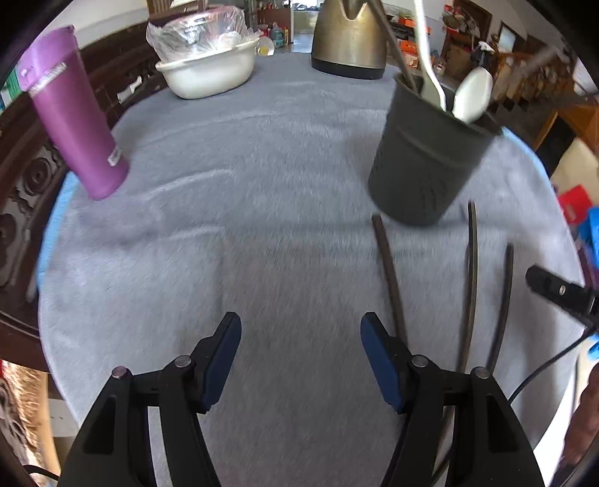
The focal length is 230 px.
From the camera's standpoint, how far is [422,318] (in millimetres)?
137

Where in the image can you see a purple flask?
(75, 131)

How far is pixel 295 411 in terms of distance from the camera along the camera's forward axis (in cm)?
11.3

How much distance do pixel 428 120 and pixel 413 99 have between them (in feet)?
0.049

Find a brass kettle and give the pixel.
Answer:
[352,41]

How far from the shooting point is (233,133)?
230mm

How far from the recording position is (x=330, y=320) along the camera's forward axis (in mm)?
138

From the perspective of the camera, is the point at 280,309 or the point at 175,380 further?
the point at 280,309

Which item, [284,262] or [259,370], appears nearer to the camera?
[259,370]

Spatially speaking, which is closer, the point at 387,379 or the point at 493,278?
the point at 387,379

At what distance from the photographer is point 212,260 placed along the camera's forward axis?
156 millimetres

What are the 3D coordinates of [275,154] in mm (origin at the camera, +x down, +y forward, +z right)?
(-99, 208, -23)

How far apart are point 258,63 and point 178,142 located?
1.120 ft

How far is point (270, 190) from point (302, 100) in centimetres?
18.5

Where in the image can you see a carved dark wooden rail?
(23, 176)

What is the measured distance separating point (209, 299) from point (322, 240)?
3.49 inches

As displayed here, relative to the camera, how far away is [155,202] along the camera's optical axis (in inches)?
7.21

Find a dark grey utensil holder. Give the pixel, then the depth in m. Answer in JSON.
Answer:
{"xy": [427, 157], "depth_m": 0.115}

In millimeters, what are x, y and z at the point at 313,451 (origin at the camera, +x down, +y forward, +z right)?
(116, 100, 9)

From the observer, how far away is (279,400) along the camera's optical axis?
0.380ft

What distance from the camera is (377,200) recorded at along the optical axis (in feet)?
0.578
